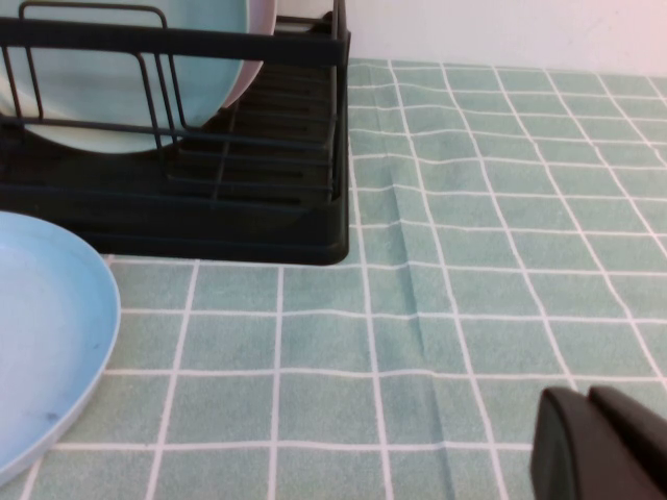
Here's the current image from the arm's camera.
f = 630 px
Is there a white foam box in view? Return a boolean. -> false
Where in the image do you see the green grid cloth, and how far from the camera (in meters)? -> [490, 208], 0.436 meters
